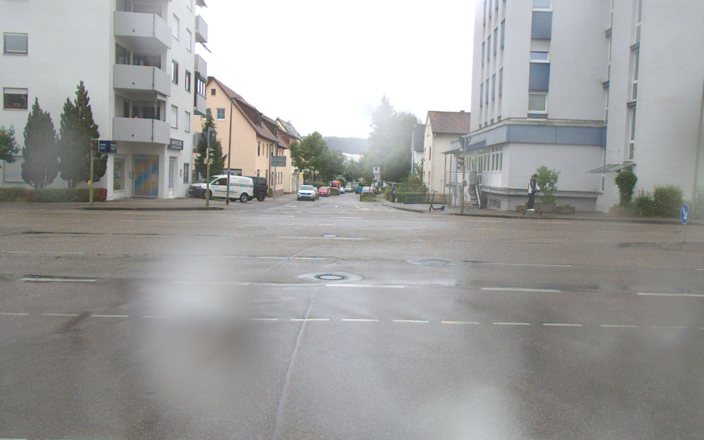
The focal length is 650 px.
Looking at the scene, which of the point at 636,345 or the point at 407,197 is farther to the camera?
the point at 407,197

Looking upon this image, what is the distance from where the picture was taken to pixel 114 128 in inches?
1402

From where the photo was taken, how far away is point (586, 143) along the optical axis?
1453 inches

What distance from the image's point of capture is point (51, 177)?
3202cm

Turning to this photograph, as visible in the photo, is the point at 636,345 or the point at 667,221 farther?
the point at 667,221

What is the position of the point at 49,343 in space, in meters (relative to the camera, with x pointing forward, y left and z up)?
(7.47, 3.47, -1.35)

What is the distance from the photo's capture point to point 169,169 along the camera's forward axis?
133ft

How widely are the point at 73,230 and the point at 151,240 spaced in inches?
188

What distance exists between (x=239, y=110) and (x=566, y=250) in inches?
2023

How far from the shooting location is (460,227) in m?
24.3

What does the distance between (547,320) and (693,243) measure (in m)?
12.7

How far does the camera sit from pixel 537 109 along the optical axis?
1468 inches

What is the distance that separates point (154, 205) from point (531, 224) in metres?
19.0

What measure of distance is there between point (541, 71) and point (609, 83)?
3.71 metres

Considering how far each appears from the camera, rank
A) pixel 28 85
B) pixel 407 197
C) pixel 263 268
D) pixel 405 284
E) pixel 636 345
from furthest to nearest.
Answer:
pixel 407 197
pixel 28 85
pixel 263 268
pixel 405 284
pixel 636 345

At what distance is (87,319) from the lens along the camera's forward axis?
8.81 meters

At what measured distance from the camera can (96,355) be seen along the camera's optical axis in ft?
23.0

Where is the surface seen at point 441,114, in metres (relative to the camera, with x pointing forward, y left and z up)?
(77.29, -10.75, 11.99)

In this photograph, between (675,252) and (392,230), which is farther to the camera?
(392,230)

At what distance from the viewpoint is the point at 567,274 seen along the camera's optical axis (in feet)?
47.0

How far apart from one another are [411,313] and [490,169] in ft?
114

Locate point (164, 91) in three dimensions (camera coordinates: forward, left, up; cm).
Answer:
(3747, 1084, 708)

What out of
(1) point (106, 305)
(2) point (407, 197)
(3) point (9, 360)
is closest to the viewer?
(3) point (9, 360)
